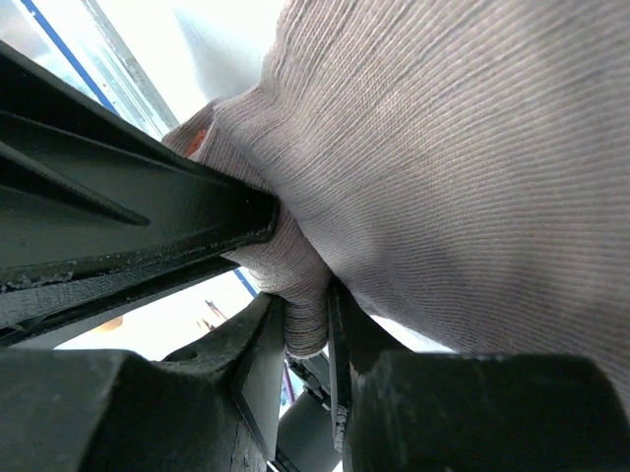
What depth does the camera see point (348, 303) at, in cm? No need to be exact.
11 cm.

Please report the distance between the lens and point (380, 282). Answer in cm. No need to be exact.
11 cm.

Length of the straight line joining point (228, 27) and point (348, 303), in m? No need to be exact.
0.08 m.

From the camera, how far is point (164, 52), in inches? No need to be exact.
5 in.

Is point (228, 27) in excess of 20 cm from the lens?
No.

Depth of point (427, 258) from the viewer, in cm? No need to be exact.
9 cm.

